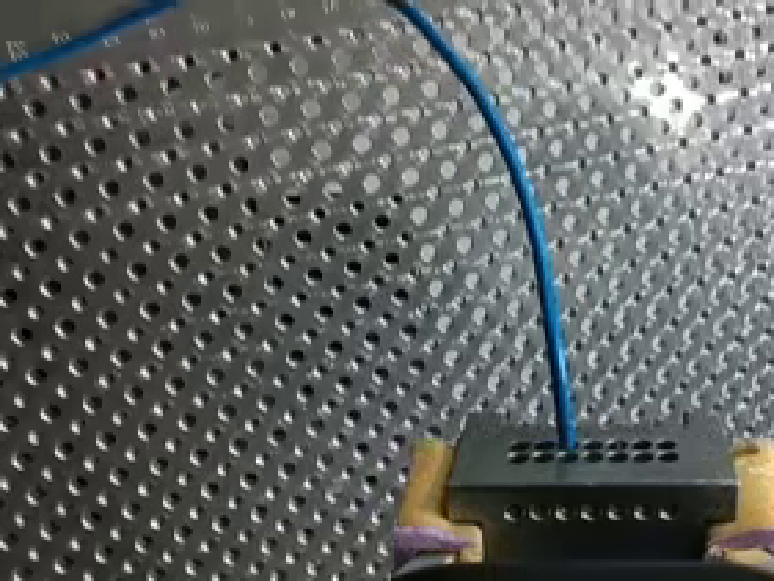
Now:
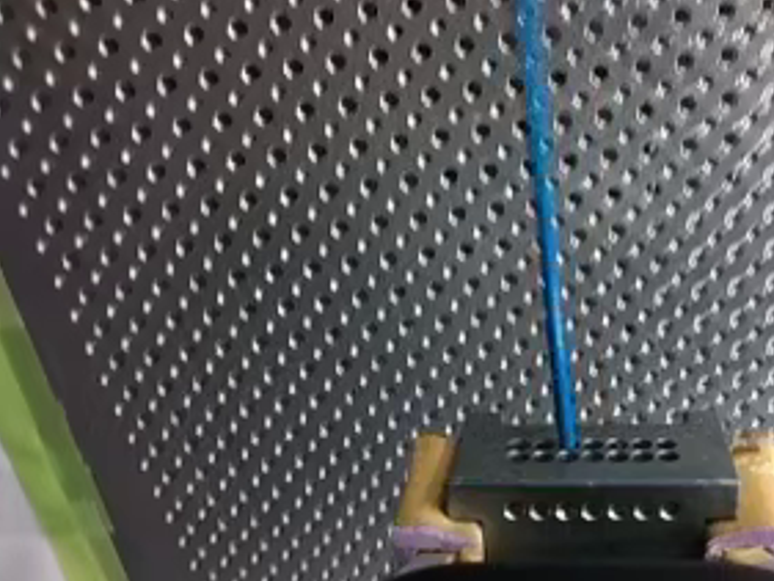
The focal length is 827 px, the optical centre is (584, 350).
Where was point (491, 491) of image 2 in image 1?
moved
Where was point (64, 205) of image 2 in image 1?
out of view
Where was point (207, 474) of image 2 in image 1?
out of view
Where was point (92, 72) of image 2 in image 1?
out of view
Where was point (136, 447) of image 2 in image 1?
out of view
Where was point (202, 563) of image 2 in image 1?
out of view
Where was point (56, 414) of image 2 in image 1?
out of view
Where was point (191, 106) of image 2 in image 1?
out of view
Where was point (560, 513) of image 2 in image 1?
moved
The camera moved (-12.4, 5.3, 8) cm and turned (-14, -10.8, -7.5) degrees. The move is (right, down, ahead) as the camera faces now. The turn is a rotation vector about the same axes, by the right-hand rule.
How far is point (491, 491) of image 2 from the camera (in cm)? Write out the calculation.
In image 1: it moved, so can't triangulate
Depth ≈ 11.3 cm
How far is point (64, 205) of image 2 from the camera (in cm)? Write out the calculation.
In image 1: out of view, so can't triangulate
Depth ≈ 41.4 cm
